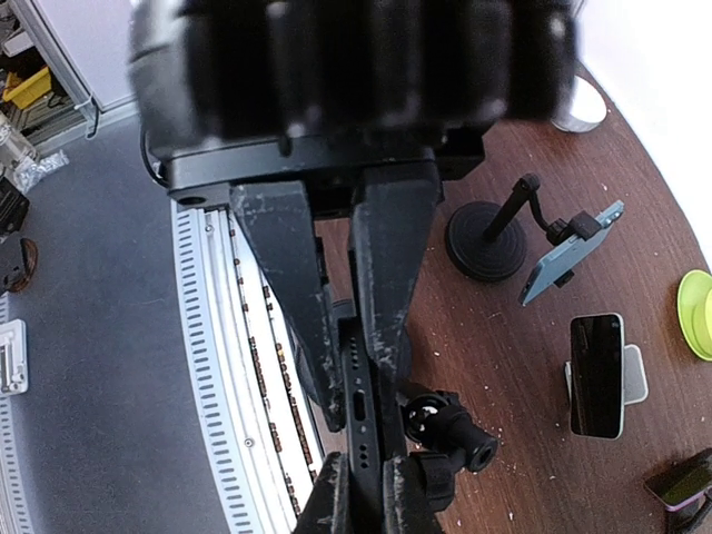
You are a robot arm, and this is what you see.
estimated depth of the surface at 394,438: 93 mm
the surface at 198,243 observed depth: 466 mm
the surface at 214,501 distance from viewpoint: 350 mm
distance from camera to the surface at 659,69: 491 mm
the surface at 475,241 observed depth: 462 mm
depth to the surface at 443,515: 354 mm
